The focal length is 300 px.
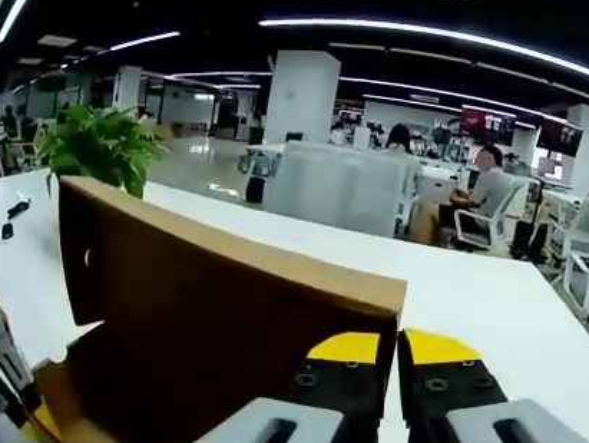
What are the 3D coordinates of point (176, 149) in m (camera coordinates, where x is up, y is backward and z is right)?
(1.208, -5.105, -2.200)

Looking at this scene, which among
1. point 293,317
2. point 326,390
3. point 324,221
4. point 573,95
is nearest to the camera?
point 326,390

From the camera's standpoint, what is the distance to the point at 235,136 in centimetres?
514.5

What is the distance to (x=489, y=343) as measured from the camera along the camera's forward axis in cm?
41.0

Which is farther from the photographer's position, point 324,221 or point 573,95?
point 573,95

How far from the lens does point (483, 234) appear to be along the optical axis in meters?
2.085

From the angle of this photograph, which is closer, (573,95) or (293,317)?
(293,317)

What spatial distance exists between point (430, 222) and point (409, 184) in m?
0.401

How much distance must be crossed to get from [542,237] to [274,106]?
435.5 centimetres

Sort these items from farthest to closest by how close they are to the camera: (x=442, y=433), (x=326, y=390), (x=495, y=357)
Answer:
1. (x=495, y=357)
2. (x=326, y=390)
3. (x=442, y=433)

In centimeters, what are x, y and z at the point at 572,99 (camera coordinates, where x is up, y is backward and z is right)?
(202.2, -309.9, 449.1)

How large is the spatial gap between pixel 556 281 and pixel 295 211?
8.709ft

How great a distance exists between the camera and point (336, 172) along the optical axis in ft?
3.355

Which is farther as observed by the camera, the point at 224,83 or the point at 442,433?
the point at 224,83

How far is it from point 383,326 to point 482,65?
501.6cm

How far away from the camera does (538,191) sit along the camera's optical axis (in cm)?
259.8

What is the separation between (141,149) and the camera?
0.661 m

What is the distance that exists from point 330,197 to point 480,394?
974mm

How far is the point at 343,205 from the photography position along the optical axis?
100.1cm

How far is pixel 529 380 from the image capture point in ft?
1.007

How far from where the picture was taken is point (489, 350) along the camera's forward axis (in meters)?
0.392

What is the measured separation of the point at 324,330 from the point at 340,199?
0.906m

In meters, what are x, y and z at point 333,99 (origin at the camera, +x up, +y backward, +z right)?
(1.941, -4.532, 0.557)
